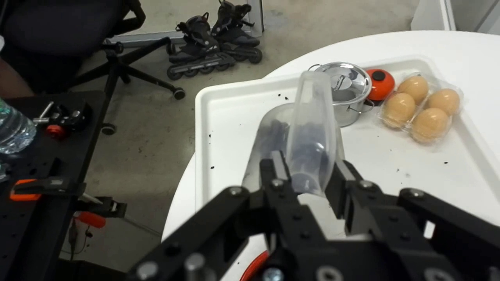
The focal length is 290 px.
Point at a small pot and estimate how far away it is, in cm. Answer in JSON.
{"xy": [351, 80], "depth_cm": 47.0}
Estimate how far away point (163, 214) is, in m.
1.230
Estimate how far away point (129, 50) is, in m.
1.723
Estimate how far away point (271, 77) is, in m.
0.570
